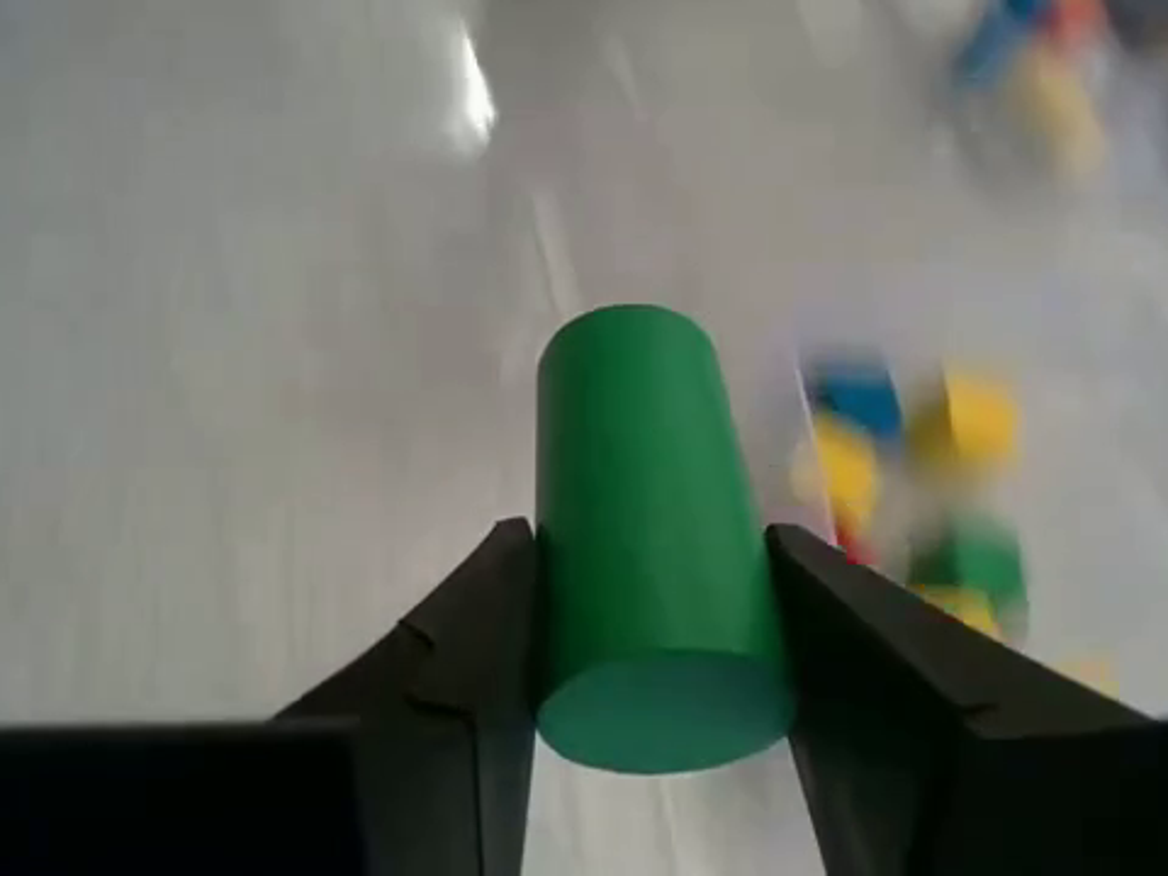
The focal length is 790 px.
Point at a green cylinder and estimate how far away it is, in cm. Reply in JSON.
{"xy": [667, 702], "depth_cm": 8.7}
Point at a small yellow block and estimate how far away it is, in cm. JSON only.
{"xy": [972, 599], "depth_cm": 27.7}
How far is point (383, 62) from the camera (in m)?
0.38
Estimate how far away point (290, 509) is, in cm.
27.8
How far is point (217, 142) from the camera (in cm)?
33.6
